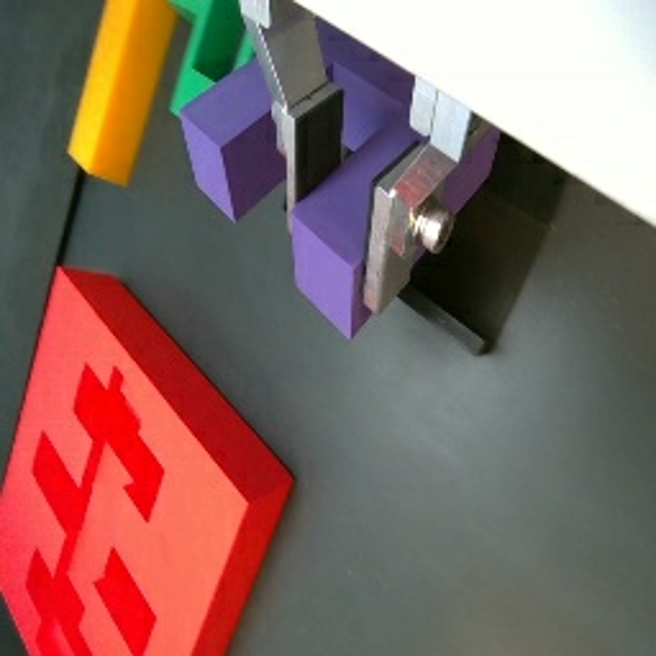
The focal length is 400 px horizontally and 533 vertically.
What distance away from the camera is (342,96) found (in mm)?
145

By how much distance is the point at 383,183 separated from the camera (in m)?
0.12

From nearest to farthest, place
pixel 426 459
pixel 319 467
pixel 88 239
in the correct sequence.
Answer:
1. pixel 426 459
2. pixel 319 467
3. pixel 88 239

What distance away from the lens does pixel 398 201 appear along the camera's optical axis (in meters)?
0.12

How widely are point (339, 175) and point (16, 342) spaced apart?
0.43m

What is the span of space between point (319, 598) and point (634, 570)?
0.18 m

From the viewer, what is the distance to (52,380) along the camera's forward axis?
32.8 cm

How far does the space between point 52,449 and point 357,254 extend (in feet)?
1.13

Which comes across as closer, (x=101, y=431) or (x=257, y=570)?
(x=257, y=570)

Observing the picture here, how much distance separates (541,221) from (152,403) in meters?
0.25

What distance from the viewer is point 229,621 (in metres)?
0.28

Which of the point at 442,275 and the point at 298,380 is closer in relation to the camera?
the point at 442,275

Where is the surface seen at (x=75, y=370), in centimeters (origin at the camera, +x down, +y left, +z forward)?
(2.3, 19.2, 31.3)

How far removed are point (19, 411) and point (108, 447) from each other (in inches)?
8.73

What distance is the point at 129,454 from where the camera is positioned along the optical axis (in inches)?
12.31

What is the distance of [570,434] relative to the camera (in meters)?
0.20

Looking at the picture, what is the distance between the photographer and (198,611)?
247mm

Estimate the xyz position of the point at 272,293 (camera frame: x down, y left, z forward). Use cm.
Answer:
(-2.0, 3.4, 29.0)

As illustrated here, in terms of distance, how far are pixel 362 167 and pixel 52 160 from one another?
366 mm

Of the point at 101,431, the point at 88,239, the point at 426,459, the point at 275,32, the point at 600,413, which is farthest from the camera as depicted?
the point at 88,239

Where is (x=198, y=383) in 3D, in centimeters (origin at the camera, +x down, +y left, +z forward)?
(3.0, 9.2, 30.4)

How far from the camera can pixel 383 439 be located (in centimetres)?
24.8

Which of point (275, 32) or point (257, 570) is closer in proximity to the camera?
point (275, 32)
